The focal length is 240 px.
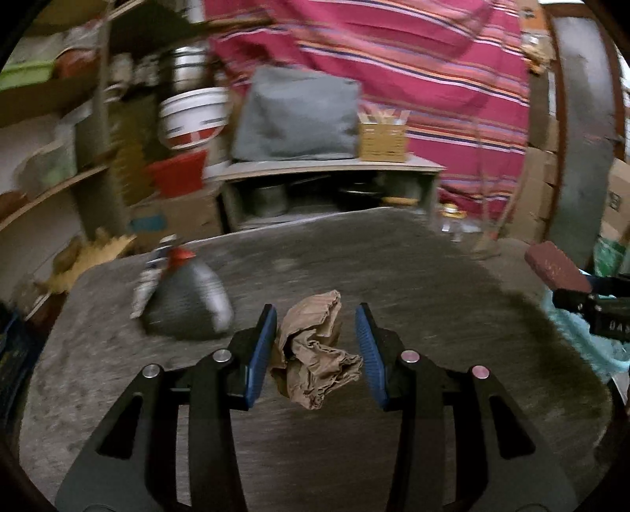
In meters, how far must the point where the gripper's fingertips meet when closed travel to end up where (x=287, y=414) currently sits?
0.105

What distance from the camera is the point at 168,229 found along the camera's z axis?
66.8 centimetres

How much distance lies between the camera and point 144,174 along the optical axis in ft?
2.481

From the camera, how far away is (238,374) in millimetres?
70

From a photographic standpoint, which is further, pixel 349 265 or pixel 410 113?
pixel 410 113

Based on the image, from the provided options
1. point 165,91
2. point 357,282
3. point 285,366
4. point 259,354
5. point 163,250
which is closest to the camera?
point 259,354

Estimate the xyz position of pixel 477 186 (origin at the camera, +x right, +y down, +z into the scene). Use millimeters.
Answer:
(961, -385, 1180)

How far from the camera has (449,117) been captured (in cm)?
99.0

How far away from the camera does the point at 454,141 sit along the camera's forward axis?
1057 mm

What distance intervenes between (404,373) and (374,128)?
0.801 meters

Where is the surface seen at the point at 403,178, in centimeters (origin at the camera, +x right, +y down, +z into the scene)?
(33.1, -27.4, 84.3)

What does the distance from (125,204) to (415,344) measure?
886mm

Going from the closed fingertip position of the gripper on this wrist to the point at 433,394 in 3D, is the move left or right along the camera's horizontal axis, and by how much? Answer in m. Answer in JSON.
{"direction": "right", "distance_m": 0.035}

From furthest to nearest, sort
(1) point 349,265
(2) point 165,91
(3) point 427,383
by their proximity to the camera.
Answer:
(2) point 165,91 > (1) point 349,265 > (3) point 427,383

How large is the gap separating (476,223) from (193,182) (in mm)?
1521

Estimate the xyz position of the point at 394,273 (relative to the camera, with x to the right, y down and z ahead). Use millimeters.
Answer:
(107, 29, 318)

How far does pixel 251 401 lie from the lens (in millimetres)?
64

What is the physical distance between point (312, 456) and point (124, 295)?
348 millimetres

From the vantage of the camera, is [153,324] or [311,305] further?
[153,324]

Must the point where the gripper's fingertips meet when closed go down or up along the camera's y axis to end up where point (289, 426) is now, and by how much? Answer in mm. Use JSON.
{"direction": "down", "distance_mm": 103}

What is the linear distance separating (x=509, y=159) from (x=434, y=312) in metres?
1.544

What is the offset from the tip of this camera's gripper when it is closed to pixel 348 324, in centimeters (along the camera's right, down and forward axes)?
(3.5, 4.3, 11.8)

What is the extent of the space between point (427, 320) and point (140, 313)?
1.031ft

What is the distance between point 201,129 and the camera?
777mm

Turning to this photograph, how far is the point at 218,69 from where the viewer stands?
0.778 metres

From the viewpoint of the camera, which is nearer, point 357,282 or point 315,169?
point 357,282

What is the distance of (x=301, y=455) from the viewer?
0.133m
